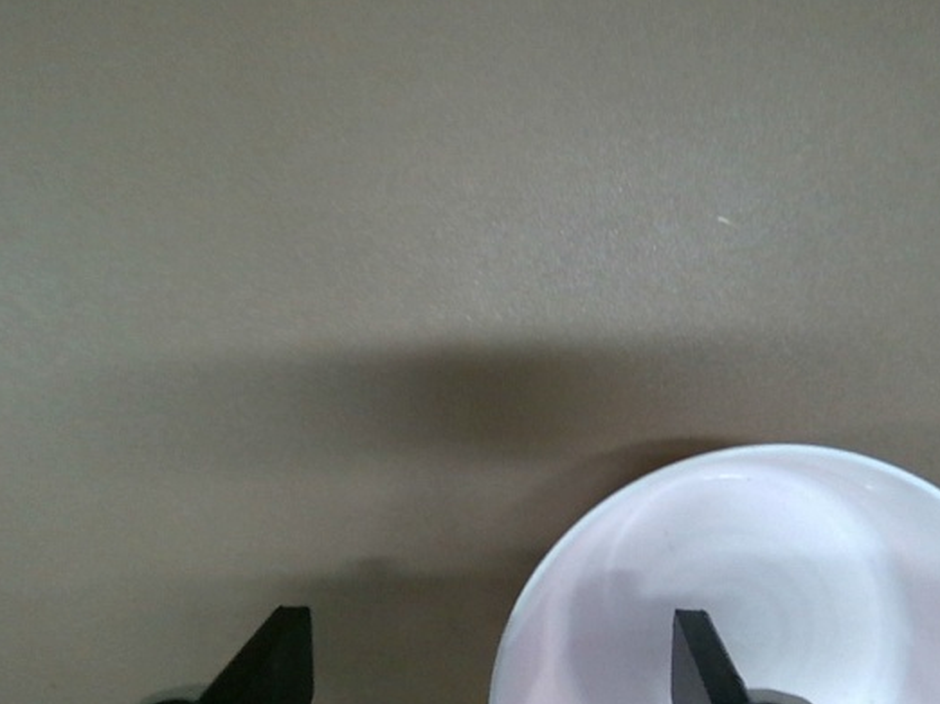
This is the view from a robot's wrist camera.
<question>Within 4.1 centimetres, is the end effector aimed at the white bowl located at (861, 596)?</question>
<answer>no</answer>
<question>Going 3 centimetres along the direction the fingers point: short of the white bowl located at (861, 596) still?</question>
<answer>no</answer>
